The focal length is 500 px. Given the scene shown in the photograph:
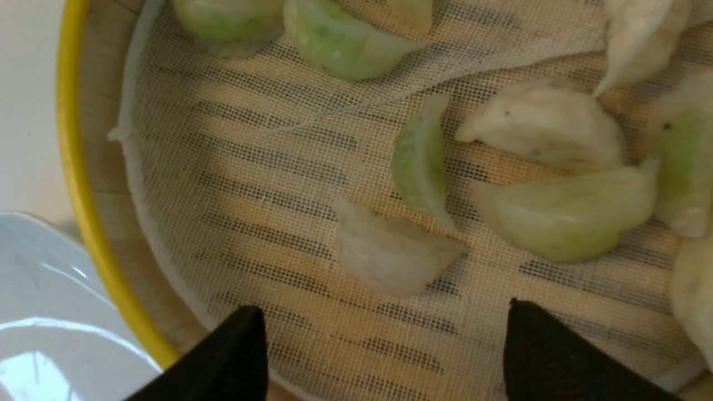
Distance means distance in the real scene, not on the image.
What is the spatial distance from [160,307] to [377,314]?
77mm

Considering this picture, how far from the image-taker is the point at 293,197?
202 mm

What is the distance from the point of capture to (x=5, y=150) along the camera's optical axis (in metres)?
0.251

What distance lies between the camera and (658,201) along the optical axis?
0.172 m

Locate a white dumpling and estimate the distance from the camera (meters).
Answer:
(392, 255), 0.194 meters

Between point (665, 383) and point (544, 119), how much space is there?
0.101 m

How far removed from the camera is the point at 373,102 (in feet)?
0.651

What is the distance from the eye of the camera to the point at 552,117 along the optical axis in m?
0.172

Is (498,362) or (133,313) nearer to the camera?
(133,313)

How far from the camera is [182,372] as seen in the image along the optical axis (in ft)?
0.283

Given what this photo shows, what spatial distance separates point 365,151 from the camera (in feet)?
0.653

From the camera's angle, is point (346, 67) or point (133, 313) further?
point (346, 67)

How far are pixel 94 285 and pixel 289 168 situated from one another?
0.355ft

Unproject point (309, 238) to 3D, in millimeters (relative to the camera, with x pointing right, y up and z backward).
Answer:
(-23, -11, -199)

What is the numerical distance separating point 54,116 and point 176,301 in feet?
0.456

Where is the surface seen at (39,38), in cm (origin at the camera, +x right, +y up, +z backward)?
(-16.5, 8.7, -25.6)

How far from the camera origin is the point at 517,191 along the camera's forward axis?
18.1cm
